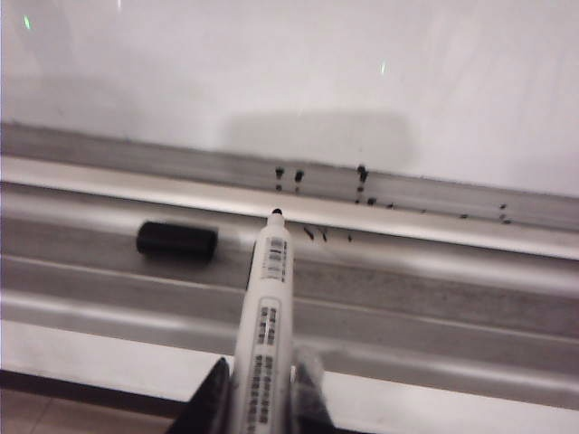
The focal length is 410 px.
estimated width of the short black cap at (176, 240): 0.017 meters
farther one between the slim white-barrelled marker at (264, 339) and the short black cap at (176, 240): the short black cap
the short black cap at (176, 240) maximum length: 0.036 meters
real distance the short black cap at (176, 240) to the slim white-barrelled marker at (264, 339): 0.091 meters
